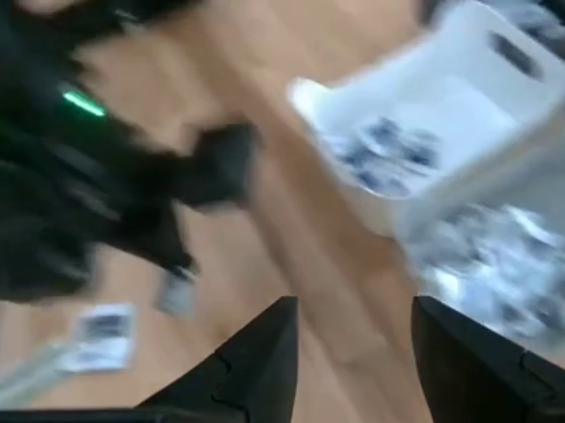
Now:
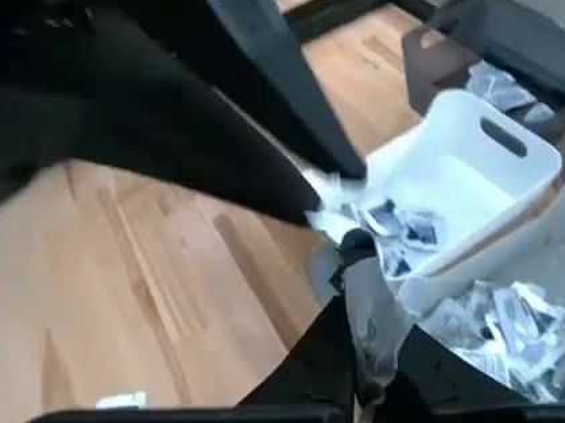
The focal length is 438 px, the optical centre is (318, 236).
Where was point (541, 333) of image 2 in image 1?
[534, 260]
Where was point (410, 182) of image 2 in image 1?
[411, 102]
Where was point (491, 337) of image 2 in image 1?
[484, 262]
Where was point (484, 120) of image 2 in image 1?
[496, 36]
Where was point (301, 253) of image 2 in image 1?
[293, 172]
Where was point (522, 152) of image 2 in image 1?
[534, 72]
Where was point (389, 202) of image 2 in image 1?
[385, 123]
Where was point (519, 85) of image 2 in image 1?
[534, 0]
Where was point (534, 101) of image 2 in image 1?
[549, 17]
